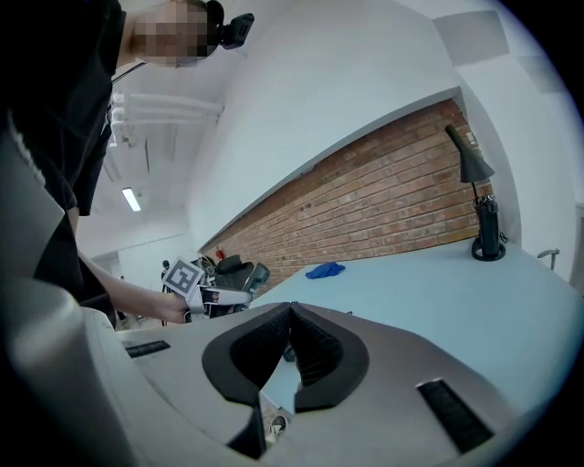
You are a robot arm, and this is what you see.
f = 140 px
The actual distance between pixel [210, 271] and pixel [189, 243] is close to 202.0cm.
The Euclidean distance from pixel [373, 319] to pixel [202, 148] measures 291.8cm.
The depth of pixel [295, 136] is 75.0cm.
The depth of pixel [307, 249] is 105.7cm.
